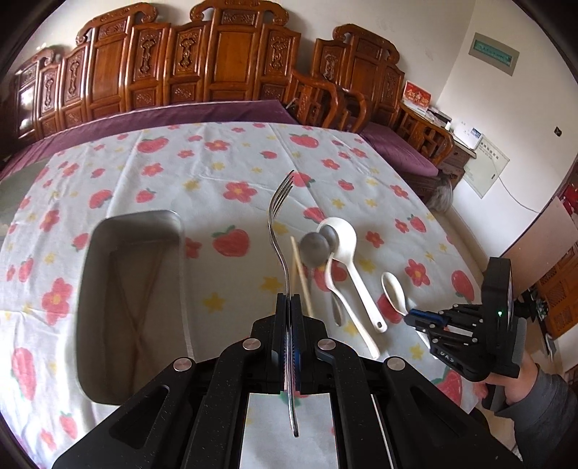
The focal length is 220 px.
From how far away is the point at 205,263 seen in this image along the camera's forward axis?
0.866 feet

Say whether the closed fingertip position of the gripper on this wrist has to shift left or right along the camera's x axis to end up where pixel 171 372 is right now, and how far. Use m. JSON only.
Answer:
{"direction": "left", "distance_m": 0.040}

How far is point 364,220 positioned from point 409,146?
1.07m

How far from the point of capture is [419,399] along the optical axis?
4.9 cm

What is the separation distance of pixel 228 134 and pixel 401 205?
444 mm

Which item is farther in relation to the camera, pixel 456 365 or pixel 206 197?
pixel 206 197

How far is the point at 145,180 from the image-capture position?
330 millimetres

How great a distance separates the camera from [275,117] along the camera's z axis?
0.87 meters

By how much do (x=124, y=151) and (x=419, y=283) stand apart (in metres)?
0.66

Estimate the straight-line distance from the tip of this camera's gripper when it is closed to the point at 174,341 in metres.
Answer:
0.15

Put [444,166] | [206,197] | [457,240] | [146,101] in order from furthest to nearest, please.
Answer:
1. [457,240]
2. [444,166]
3. [146,101]
4. [206,197]

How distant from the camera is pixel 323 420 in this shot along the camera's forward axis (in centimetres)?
17.7

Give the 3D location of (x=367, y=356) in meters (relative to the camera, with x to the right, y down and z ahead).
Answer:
(0.094, 0.133, 0.231)

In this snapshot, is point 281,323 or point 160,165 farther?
point 160,165

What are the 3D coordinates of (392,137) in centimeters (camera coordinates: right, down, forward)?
(60.2, -62.6, 108.4)

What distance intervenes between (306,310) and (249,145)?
388mm

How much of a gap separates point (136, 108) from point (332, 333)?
51.99 inches

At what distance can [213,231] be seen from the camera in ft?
0.97

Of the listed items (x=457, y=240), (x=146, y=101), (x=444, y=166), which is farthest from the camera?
(x=457, y=240)

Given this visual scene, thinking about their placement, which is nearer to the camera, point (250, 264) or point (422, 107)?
point (250, 264)

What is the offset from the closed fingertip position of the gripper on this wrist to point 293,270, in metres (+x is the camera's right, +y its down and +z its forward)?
(0.007, -0.002, 0.157)

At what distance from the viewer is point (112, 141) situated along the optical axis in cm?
39.4

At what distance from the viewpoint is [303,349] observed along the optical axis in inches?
3.02

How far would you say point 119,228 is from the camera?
8.59 inches

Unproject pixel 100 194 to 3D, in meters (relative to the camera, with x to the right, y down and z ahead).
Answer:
(-0.341, -0.092, 0.287)

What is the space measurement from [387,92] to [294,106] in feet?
2.50

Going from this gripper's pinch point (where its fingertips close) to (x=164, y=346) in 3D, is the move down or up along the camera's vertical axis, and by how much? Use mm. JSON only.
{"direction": "down", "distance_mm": 72}
